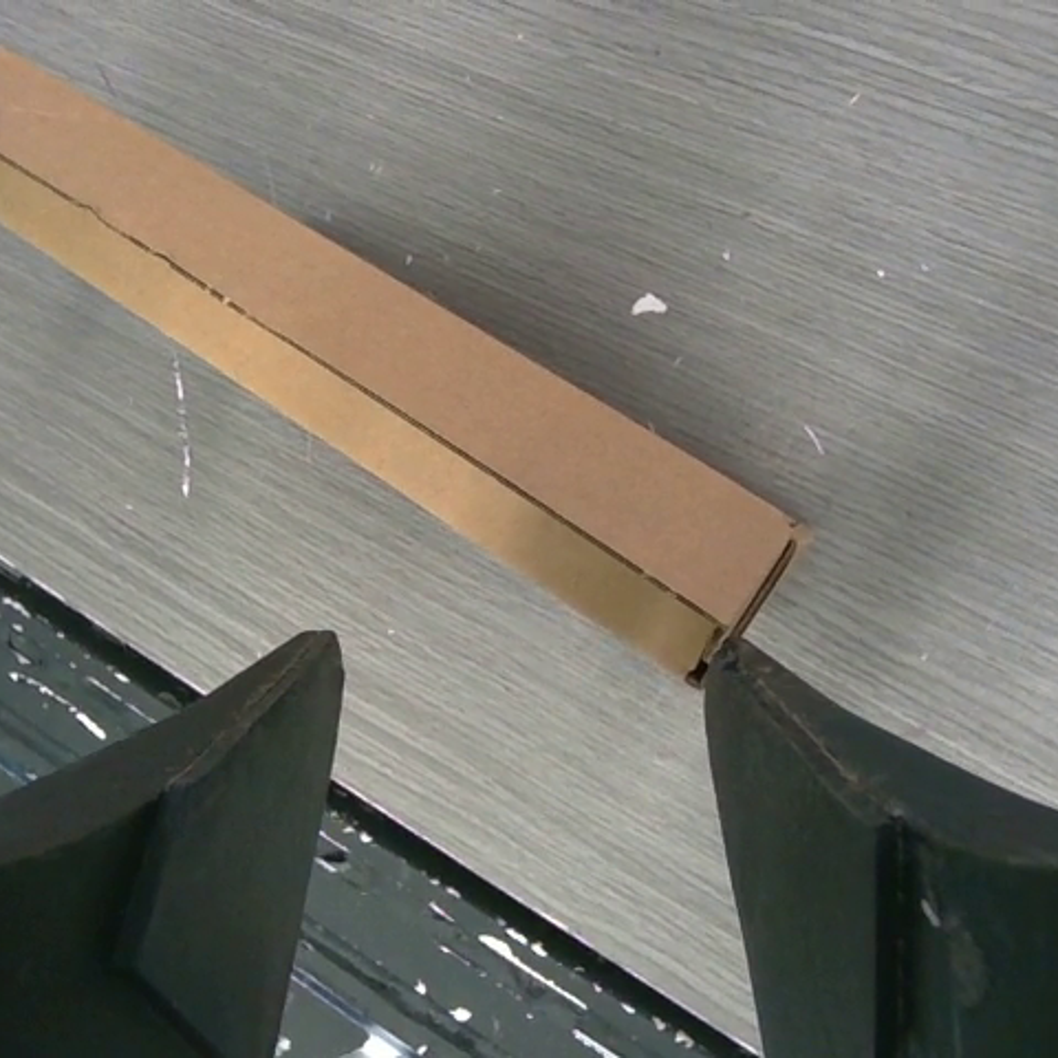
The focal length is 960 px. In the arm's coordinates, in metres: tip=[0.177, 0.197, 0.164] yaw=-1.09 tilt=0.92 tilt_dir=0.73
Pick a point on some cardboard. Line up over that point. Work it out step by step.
Cardboard: at (549, 479)
Spot straight below the gripper: (679, 602)
Offset right in the picture ≈ 0.002 m
Offset up in the picture ≈ 0.028 m
Picture right, in the arm's axes = (cos(yaw), sin(yaw)) = (cos(-1.09), sin(-1.09)) = (0.462, -0.887)
Picture up, in the arm's axes = (-sin(yaw), cos(yaw)) = (0.887, 0.462)
Move = offset right × picture right + offset up × picture up = 0.002 × (0.462, -0.887) + 0.028 × (0.887, 0.462) = (0.026, 0.011) m
Target = tip + move = (0.177, 0.197) + (0.026, 0.011) = (0.203, 0.208) m
Distance to move = √(0.026² + 0.011²) = 0.028 m
Already lined up (within 0.02 m)? 0.028 ≥ 0.02, so no
